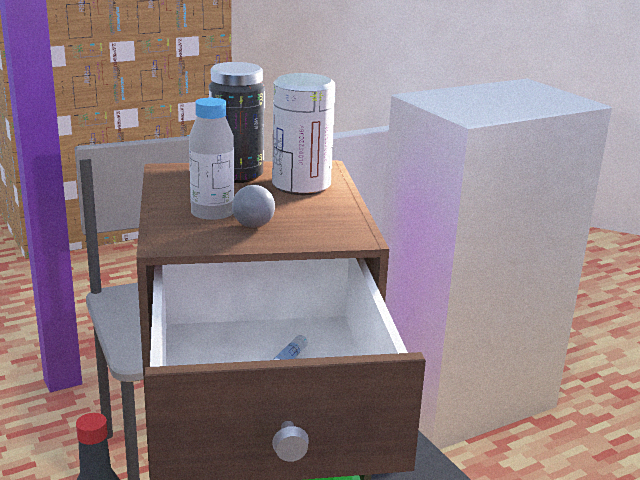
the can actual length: 13.1 cm.
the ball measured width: 4.1 cm.
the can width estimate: 6.4 cm.
